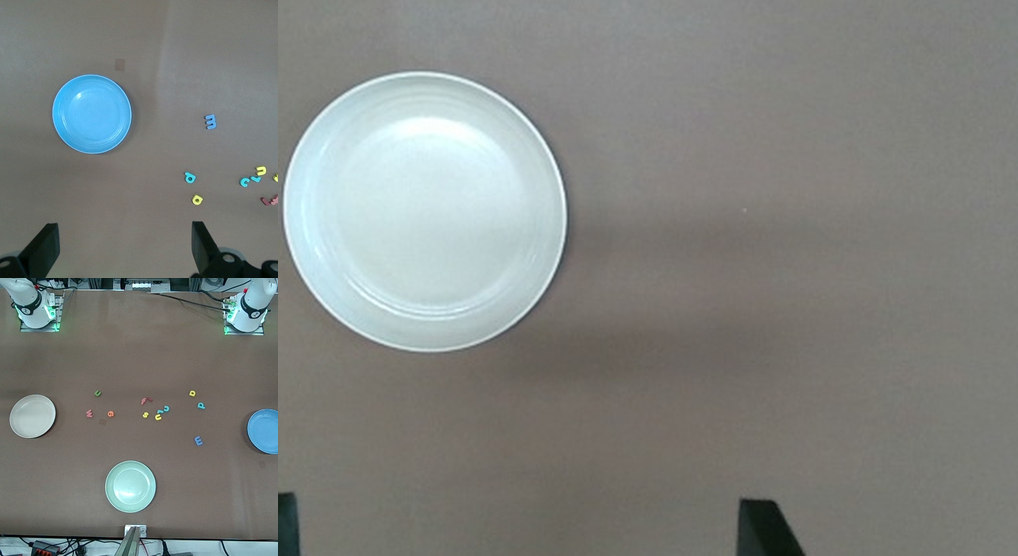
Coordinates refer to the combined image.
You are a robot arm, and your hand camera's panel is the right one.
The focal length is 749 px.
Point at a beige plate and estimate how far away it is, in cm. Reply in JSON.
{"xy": [425, 211], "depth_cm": 53.9}
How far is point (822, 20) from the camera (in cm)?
51.2
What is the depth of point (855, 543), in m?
0.59
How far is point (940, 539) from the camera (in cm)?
58.3
